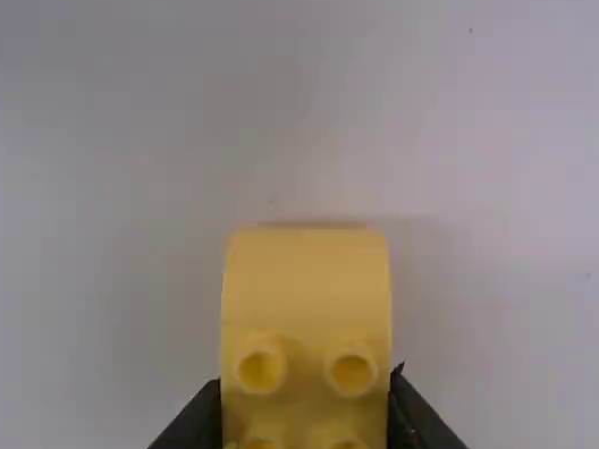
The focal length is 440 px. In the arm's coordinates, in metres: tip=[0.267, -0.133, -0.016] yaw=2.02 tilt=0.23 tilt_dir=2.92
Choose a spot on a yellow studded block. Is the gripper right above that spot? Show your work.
Yellow studded block: pixel (308, 306)
Going straight down, the gripper lands at: (305, 401)
Error right in the picture: about 0.000 m
Error up in the picture: about 0.025 m
Picture right, in the arm's axes = (cos(yaw), sin(yaw)) = (cos(2.02), sin(2.02)) = (-0.434, 0.901)
Picture up, in the arm's axes = (-sin(yaw), cos(yaw)) = (-0.901, -0.434)
Move = error right * picture right + error up * picture up = 0.000 * (-0.434, 0.901) + 0.025 * (-0.901, -0.434) = (-0.023, -0.011) m
New position = tip + move = (0.267, -0.133) + (-0.023, -0.011) = (0.244, -0.144) m
Distance to move = sqrt((-0.023)^2 + (-0.011)^2) = 0.025 m
Lined up (within 0.02 m)? 0.025 >= 0.02, so no
